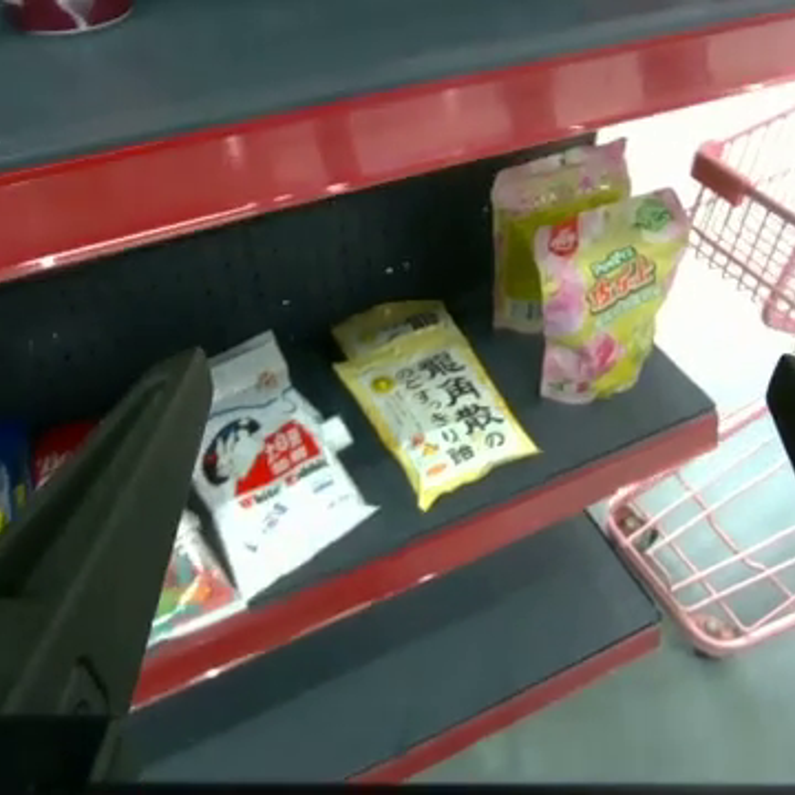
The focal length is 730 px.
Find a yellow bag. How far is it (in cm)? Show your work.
Position in the image: (420, 385)
Edge pixels: (382, 441), (488, 377)
Size in pixels = sqrt((488 - 382)**2 + (441 - 377)**2) = 124 px
Actual size ~ 13.1 cm
Distance = focal length * actual size / size in pixels = 730 * 13.1 / 124 = 77.1 cm
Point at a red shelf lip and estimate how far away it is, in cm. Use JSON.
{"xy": [257, 630], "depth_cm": 61.8}
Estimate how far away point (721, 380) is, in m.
1.454
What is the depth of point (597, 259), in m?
0.674
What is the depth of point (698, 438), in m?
0.767
